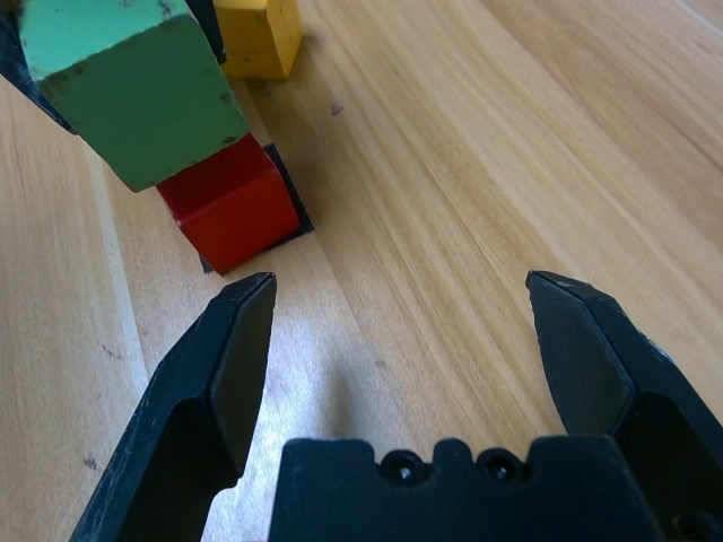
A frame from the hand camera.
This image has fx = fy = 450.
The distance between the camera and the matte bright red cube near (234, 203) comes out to 6 inches.
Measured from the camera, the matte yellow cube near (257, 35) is 9 inches away.
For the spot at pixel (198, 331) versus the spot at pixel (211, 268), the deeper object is the spot at pixel (211, 268).
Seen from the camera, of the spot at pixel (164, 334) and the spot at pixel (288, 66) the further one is the spot at pixel (288, 66).
